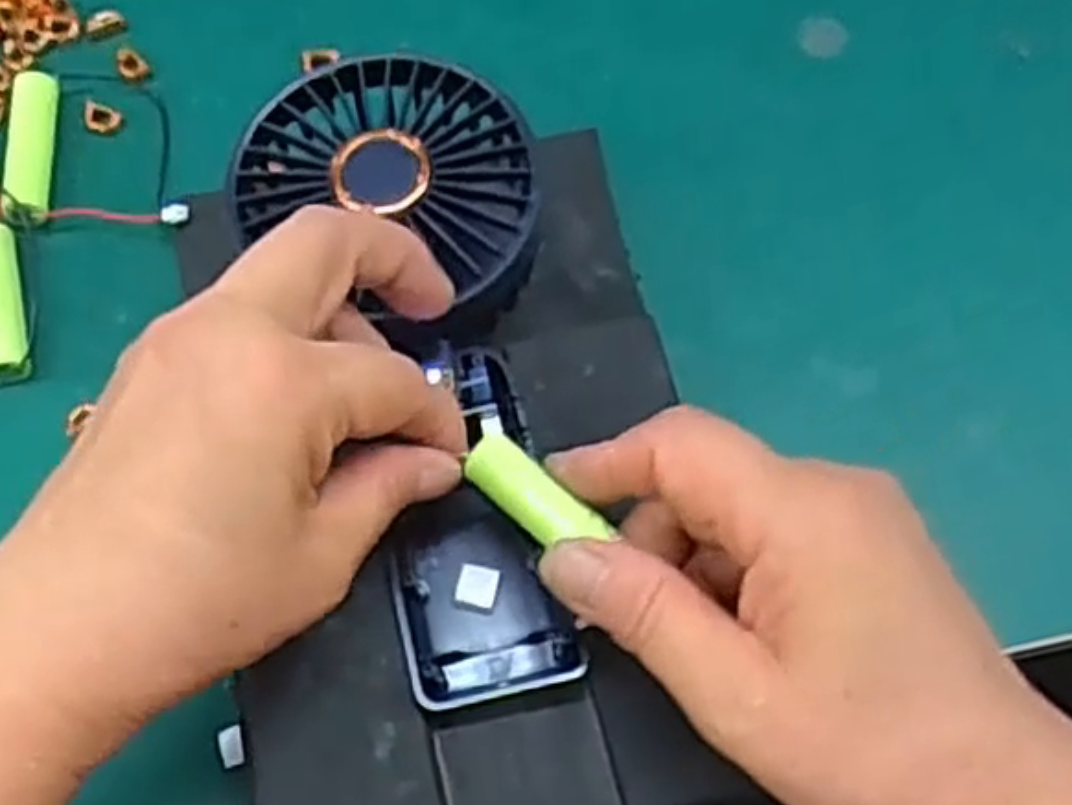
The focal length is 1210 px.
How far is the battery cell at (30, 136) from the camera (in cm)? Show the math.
Edges: (38, 71), (24, 215)
Actual size ≈ 4.7 cm
Size in pixels = sqrt((38 - 24)^2 + (215 - 71)^2) = 145 px
Depth = focal length * actual size / size in pixels = 1210 * 4.7 / 145 = 39.2 cm
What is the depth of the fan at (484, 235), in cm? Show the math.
Edges: (351, 60), (501, 699)
Actual size ≈ 17.8 cm
Size in pixels = sqrt((501 - 351)^2 + (699 - 60)^2) = 656 px
Depth = focal length * actual size / size in pixels = 1210 * 17.8 / 656 = 32.8 cm
